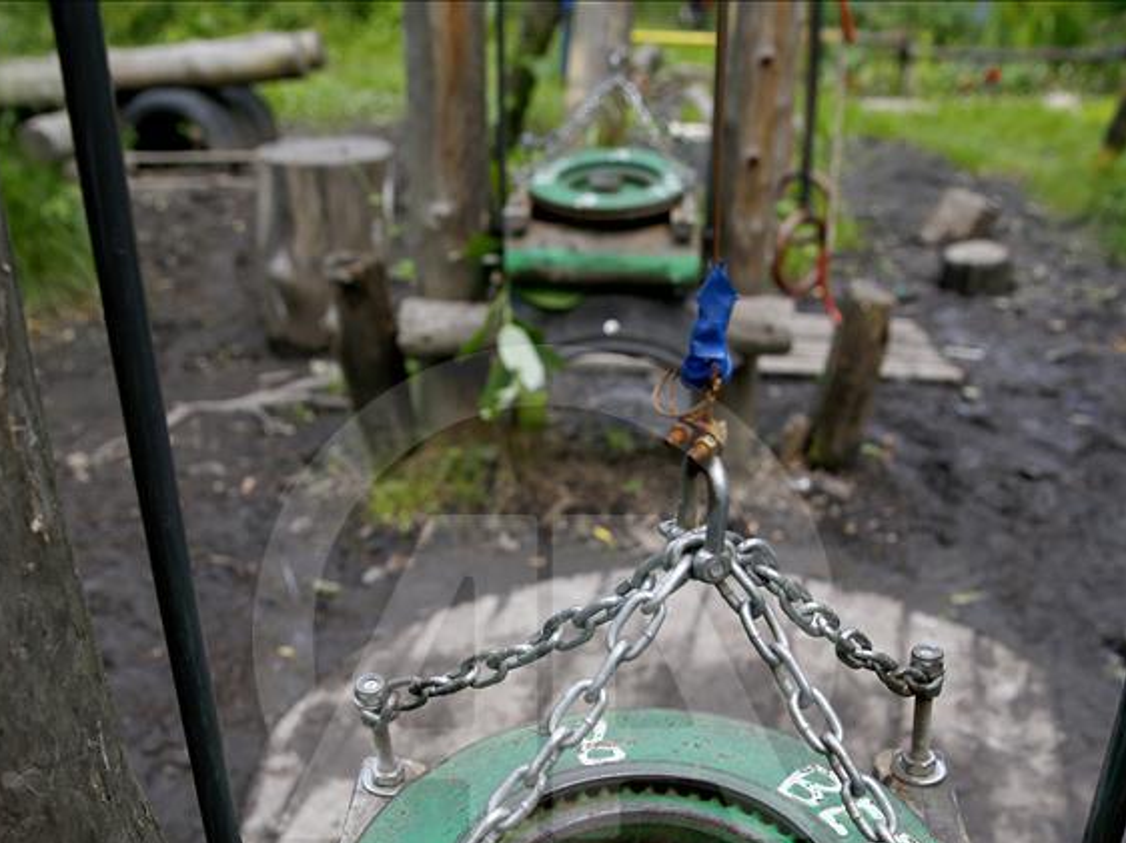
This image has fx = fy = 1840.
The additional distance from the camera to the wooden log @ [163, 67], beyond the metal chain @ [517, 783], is 3.67 metres.
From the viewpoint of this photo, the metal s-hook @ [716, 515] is 0.85 metres away.
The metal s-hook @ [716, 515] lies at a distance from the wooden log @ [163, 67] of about 4.01 metres.
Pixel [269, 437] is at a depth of 2.95 metres.
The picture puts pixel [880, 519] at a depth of 2.66 metres.
